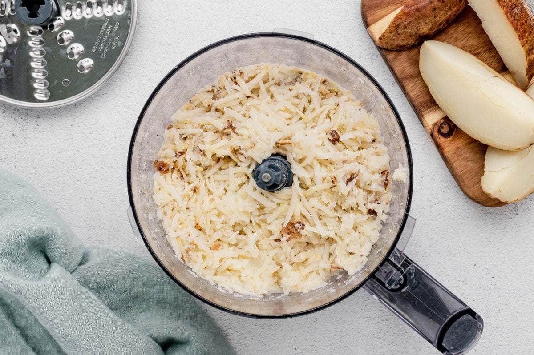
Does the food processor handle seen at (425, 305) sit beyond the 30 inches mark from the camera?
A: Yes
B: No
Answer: B
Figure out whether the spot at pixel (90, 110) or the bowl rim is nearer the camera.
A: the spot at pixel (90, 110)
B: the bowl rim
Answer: B
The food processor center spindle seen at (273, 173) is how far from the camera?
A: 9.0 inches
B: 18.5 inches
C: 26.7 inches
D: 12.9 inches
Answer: B
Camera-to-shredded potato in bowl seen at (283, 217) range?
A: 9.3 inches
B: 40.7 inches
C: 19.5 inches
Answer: C
